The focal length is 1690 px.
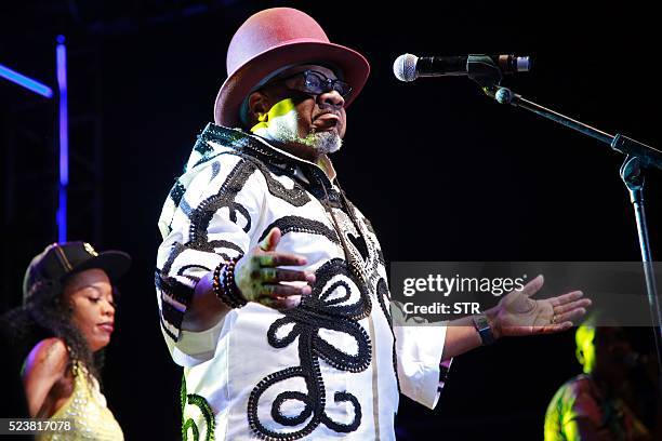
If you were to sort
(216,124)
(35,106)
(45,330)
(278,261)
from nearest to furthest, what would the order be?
(278,261), (216,124), (45,330), (35,106)

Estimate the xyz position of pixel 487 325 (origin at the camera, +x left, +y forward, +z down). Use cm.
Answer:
(-59, 634, 40)

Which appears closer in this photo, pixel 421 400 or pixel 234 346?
pixel 234 346

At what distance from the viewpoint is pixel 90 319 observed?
383 inches

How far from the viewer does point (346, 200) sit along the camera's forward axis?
243 inches

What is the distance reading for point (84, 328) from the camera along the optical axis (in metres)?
9.65

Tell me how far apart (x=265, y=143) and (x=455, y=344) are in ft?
3.92

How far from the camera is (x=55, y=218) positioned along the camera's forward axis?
12242mm

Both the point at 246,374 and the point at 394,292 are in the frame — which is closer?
the point at 246,374

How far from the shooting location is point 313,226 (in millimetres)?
5457

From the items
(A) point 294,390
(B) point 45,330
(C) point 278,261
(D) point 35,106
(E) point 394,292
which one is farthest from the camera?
(D) point 35,106

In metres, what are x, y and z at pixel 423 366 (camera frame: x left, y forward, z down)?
(-0.34, 6.27, 0.54)

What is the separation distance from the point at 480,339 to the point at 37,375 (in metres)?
3.15

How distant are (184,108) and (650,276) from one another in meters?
8.84

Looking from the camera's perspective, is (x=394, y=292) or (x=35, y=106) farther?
(x=35, y=106)

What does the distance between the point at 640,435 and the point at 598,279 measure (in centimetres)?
148

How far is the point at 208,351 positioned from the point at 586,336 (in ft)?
23.7

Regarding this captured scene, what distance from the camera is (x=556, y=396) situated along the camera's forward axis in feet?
37.0

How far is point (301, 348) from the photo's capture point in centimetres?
504

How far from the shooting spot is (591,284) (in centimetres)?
1196

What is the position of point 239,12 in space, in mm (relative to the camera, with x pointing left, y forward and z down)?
(726, 13391, -1655)

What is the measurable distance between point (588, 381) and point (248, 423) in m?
6.63

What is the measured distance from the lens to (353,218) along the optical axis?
19.7 feet
